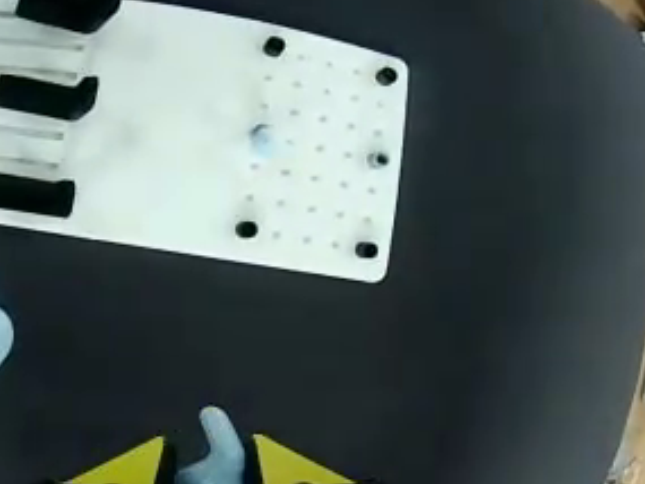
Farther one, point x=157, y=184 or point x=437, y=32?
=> Point x=437, y=32.
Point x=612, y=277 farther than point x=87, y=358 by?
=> 15.2 cm.
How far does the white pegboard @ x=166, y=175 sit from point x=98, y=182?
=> 4.1 cm.
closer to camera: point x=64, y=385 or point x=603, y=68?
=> Point x=64, y=385.
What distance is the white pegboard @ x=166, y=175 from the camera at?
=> 27.4 cm.
